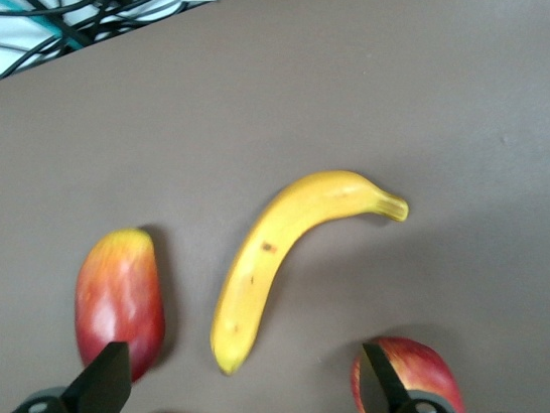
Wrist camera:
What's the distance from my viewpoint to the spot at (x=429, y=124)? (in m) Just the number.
0.320
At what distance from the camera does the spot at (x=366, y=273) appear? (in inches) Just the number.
12.5
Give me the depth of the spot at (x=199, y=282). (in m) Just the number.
0.325
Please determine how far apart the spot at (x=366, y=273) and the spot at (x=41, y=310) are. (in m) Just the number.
0.280
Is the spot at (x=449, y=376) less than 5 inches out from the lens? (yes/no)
no
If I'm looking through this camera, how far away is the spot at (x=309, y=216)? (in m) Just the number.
0.289
